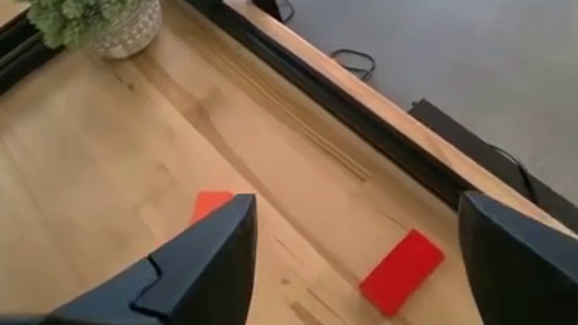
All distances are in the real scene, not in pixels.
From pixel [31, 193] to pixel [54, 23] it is 161 mm.
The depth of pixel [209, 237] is 85 mm.
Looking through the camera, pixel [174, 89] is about 507 mm away.
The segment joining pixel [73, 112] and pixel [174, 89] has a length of 110 mm.
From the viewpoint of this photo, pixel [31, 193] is 483 mm away.
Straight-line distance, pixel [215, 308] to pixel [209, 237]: 12 mm.
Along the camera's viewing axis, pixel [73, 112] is 521 mm out.
